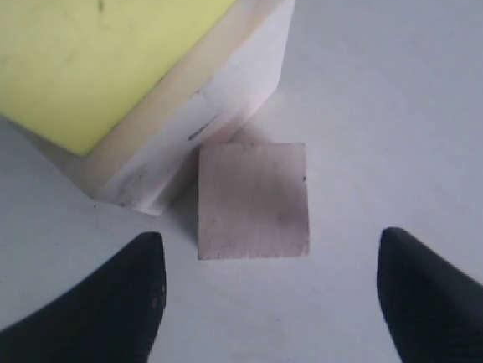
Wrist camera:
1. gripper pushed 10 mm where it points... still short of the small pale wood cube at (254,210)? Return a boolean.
true
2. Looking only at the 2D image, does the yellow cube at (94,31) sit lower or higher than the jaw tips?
In the 2D image, the yellow cube at (94,31) appears higher than the jaw tips.
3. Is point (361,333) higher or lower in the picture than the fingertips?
Point (361,333) is lower in the picture.
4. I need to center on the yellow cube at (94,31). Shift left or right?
Left, as far as I can tell.
